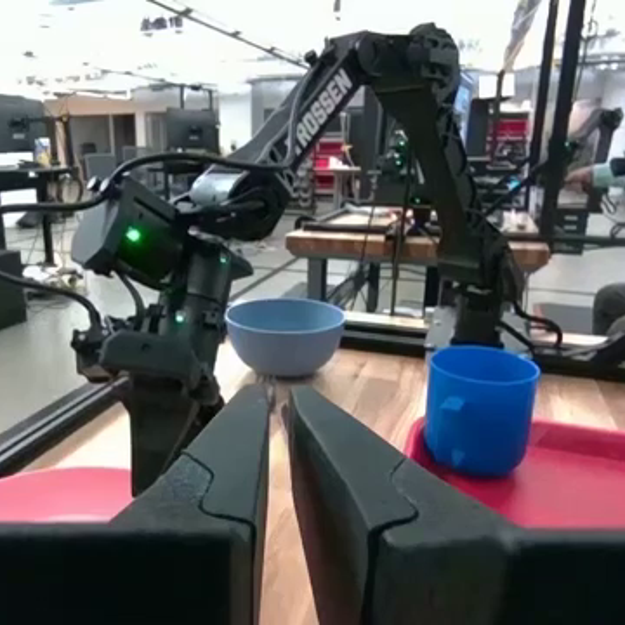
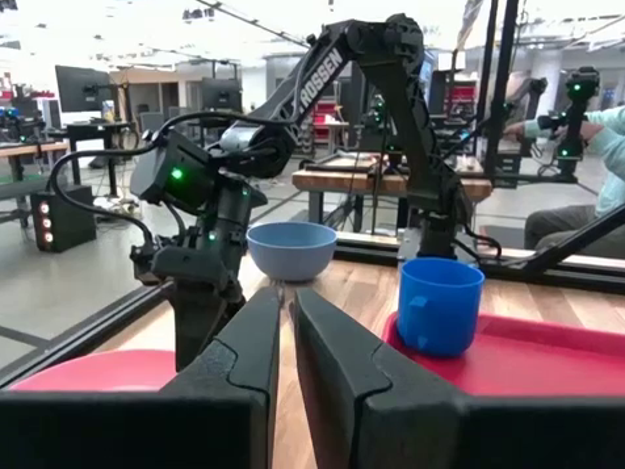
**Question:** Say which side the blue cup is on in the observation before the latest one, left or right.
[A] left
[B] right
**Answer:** B

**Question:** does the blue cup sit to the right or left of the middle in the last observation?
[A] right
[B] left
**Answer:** A

